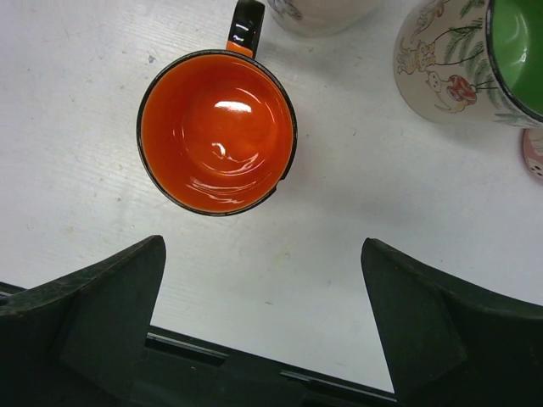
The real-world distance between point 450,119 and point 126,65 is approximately 24 centimetres.
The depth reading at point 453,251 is 29 centimetres.
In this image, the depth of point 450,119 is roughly 23 centimetres.
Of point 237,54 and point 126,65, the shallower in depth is point 237,54.
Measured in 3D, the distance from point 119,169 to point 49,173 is 6 centimetres.
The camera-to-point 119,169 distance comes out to 27 centimetres.
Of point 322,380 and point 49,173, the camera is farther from point 322,380.
